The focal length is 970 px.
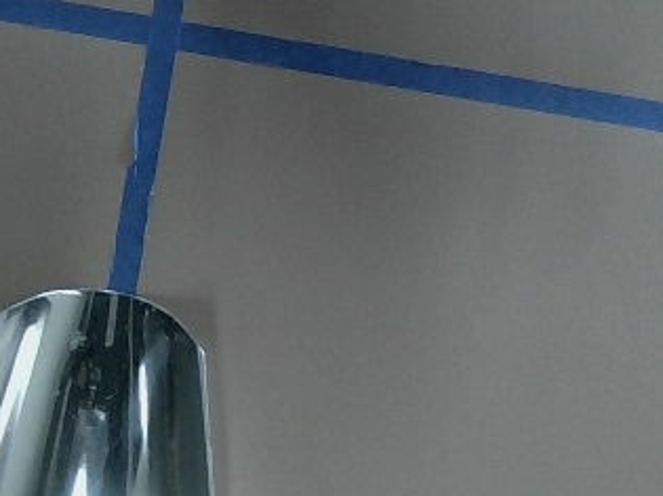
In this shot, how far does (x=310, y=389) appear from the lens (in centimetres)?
33.4

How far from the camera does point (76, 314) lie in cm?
31.4

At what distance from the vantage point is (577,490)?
1.123ft

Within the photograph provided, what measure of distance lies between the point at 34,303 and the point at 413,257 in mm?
129

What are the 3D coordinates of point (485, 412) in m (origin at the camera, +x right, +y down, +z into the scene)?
(0.053, 0.057, 0.339)

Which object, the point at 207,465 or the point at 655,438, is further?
the point at 655,438

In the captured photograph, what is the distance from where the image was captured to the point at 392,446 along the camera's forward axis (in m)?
0.336

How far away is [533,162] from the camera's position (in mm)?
342

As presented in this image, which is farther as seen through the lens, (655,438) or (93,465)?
(655,438)

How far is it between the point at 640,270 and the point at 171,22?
0.597ft

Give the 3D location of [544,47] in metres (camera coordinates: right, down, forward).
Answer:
(0.072, -0.068, 0.343)

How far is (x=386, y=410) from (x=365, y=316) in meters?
0.034

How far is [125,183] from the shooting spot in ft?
1.074

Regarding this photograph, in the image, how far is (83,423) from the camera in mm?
304

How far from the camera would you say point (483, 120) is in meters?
0.341

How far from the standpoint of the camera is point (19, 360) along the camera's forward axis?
0.306m

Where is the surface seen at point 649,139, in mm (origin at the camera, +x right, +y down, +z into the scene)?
(109, -37, 347)

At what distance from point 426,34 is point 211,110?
77 mm

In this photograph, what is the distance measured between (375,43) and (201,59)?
0.060 metres

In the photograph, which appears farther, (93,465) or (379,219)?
(379,219)
